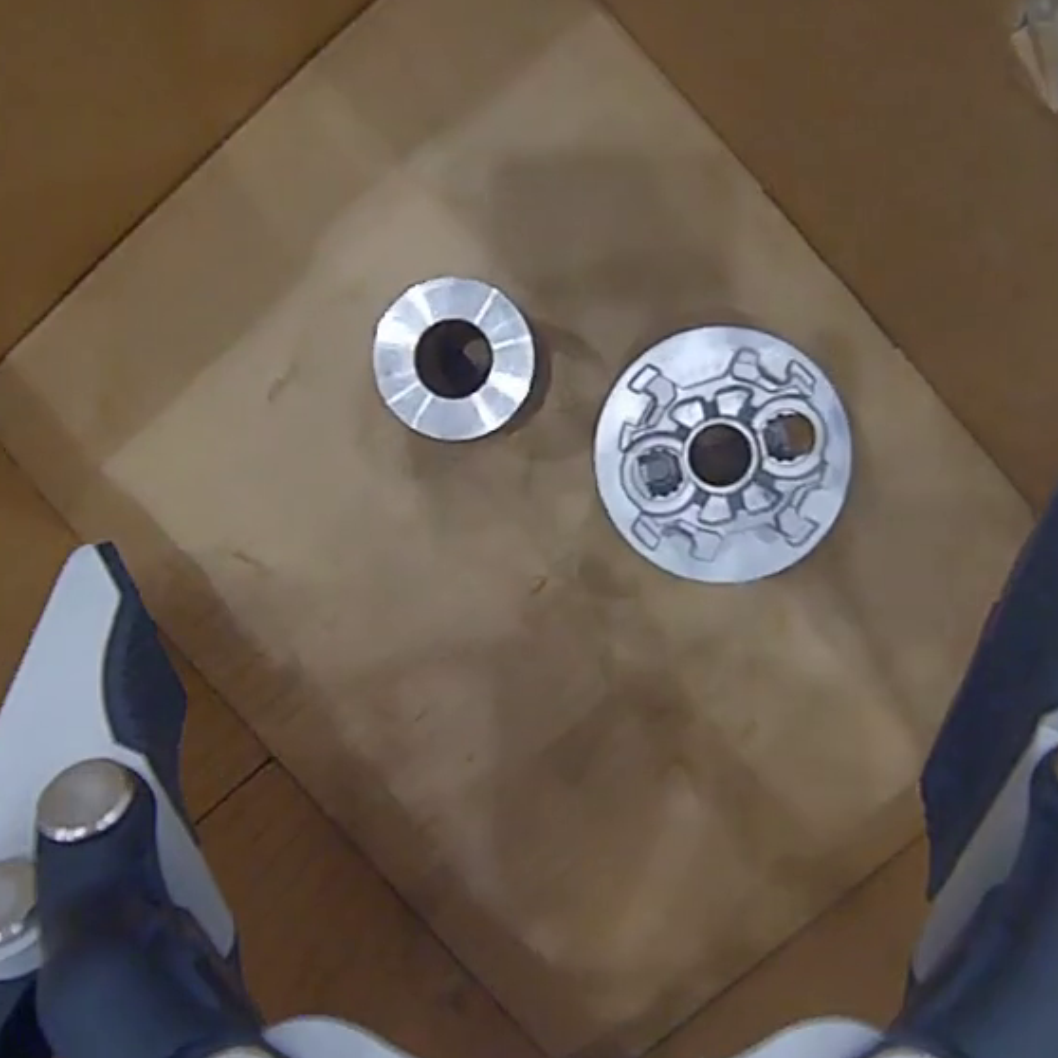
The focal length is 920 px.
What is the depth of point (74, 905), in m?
0.071
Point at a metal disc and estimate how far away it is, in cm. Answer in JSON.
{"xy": [723, 442], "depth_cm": 21.7}
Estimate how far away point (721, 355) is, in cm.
21.9
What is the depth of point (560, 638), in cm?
27.2
